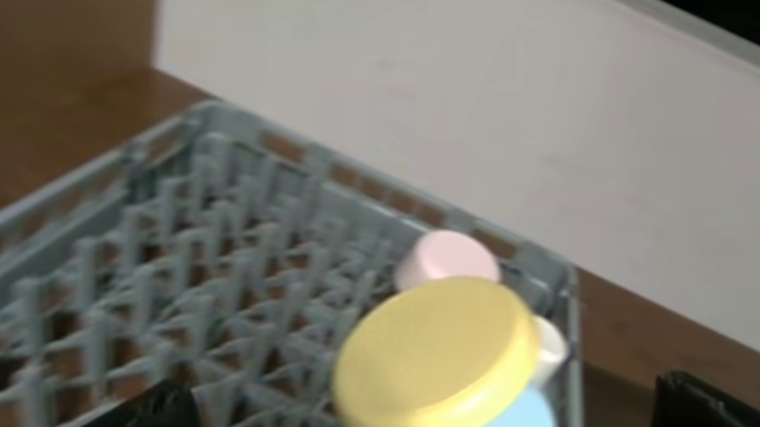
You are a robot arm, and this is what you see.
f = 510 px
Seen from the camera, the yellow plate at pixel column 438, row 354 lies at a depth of 40 centimetres.
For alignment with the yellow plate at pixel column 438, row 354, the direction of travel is right.
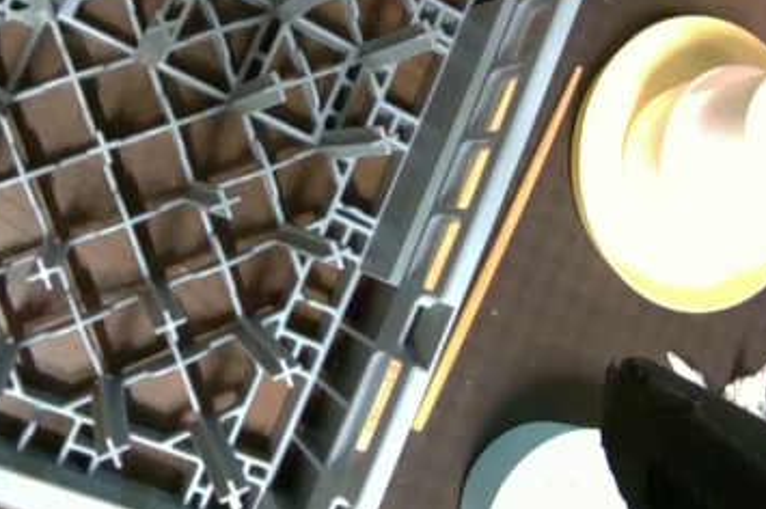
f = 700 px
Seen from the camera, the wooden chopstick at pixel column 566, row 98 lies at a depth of 43 centimetres.
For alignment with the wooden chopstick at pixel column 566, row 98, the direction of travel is right.
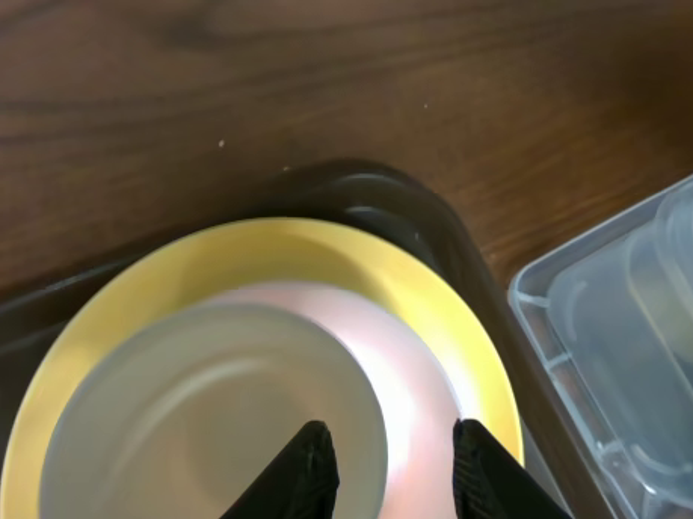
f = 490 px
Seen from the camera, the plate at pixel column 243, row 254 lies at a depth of 20 centimetres.
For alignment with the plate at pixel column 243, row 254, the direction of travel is left.
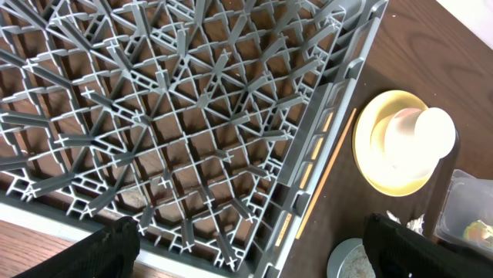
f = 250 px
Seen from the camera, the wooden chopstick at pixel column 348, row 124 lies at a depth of 43 centimetres.
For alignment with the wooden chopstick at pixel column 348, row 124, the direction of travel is right.
